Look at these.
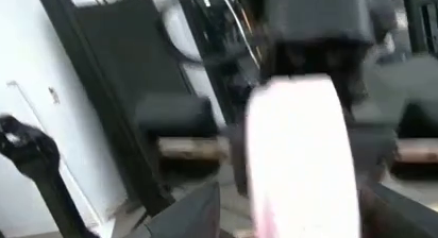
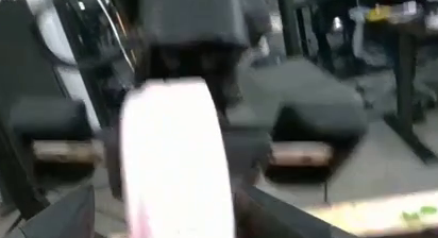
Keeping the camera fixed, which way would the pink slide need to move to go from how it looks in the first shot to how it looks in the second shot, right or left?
left

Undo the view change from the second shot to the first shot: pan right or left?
right

